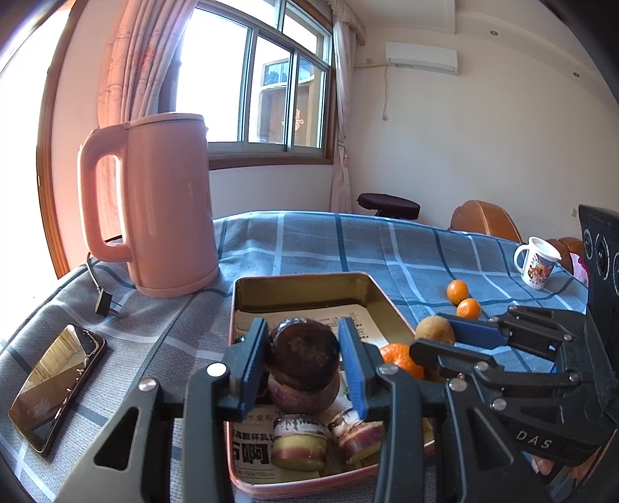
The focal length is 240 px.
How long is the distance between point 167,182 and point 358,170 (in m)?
2.536

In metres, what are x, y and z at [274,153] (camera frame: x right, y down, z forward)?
(-0.202, -0.805, 1.565)

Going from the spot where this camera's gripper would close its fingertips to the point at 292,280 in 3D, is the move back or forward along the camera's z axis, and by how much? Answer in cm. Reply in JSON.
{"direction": "forward", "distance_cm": 12.3}

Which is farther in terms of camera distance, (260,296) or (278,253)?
(278,253)

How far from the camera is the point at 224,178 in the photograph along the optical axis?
3.910 ft

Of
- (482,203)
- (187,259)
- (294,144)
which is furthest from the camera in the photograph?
(294,144)

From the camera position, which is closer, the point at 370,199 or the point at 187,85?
the point at 187,85

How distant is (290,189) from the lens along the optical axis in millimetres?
1796

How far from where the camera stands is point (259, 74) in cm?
121.0

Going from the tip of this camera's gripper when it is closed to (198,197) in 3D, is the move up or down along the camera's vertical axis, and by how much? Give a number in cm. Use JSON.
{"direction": "up", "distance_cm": 12.3}

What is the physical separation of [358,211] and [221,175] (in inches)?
69.53

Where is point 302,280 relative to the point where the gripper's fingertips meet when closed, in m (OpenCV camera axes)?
(0.000, -0.017, 0.125)

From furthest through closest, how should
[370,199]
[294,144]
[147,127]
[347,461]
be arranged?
[370,199] > [294,144] > [147,127] > [347,461]

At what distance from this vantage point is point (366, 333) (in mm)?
239

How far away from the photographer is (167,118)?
193 millimetres

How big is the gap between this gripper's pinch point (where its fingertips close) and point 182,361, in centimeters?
13.2

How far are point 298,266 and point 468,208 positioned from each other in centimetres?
171.2

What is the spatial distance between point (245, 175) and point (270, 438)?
55.35 inches

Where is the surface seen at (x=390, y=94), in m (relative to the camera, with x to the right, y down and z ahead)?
(0.953, -1.842, 1.942)

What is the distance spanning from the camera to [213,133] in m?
1.130

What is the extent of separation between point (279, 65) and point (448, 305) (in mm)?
1936

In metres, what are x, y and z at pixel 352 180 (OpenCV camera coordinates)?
(0.566, -0.952, 2.517)

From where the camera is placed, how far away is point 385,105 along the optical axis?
2026 mm

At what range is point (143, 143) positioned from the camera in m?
0.194

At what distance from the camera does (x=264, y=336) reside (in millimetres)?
109

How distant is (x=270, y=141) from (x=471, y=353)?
5.930 ft

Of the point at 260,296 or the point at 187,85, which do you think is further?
the point at 187,85
